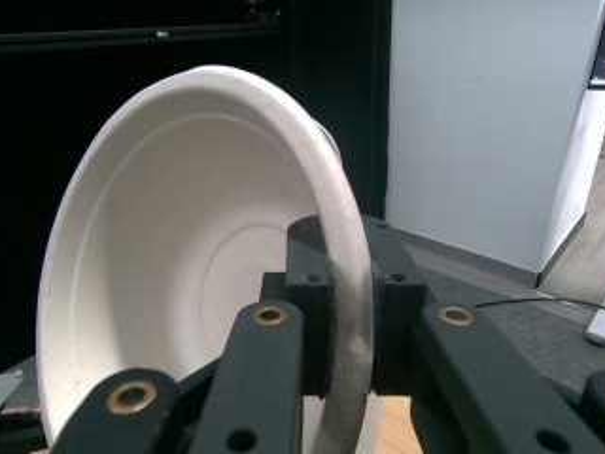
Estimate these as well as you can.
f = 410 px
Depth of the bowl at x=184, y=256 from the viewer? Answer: 19.7 cm
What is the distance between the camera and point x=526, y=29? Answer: 144.5 cm
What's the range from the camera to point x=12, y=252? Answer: 113.0 cm
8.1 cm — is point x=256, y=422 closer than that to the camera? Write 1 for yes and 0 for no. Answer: 1
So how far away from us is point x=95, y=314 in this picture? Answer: 19.0 cm
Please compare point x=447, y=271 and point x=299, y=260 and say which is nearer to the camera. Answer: point x=299, y=260
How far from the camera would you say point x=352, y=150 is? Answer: 164.6 cm
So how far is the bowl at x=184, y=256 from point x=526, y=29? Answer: 166.9 cm
